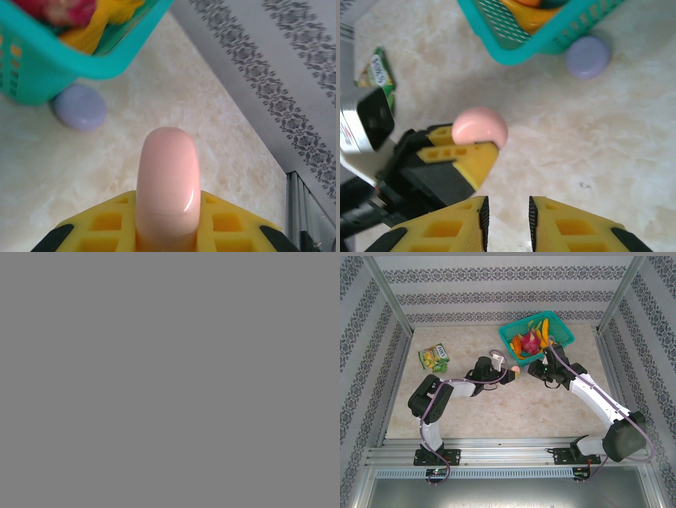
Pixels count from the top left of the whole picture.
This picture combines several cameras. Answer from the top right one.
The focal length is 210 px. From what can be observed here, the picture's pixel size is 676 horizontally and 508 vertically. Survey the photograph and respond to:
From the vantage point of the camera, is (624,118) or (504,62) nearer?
(504,62)

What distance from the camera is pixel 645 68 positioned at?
218mm

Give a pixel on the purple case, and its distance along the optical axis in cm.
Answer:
(587, 56), 23.3 cm

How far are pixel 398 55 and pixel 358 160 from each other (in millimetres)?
424

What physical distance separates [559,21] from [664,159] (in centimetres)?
17.1

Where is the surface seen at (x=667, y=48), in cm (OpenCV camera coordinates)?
(16.3, -8.2, 20.8)

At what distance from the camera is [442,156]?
0.546 ft

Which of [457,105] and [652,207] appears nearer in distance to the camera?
[652,207]

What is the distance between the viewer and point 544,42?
172 mm

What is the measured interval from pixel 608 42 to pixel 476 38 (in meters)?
0.22

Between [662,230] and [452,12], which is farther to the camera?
[452,12]

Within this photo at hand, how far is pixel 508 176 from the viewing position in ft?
1.02

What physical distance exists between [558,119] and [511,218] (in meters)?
0.16

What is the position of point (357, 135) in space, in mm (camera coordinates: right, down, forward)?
(-106, 5, 144)

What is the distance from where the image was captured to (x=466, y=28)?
1.218ft

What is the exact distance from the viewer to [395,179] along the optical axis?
0.16m

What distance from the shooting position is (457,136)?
0.567 ft

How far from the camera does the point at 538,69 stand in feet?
0.95

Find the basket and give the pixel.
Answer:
(513, 50)
